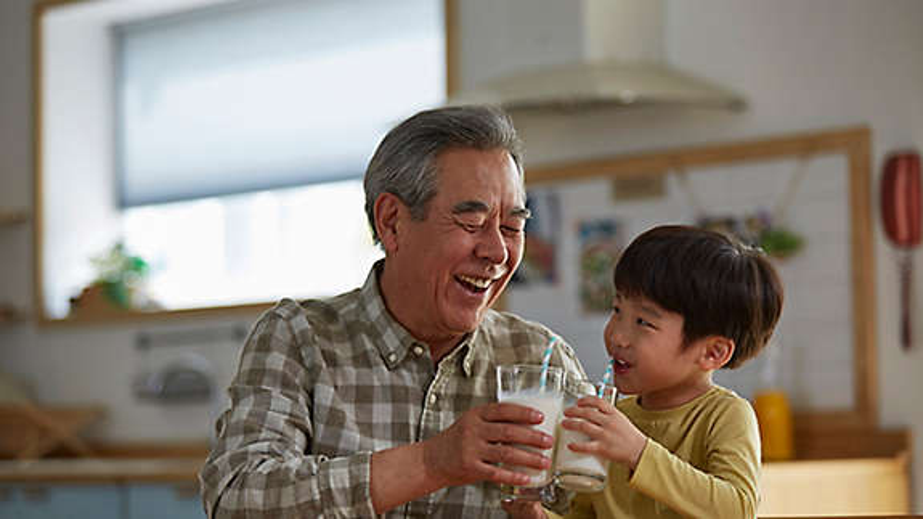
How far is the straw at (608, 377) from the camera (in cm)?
153.2
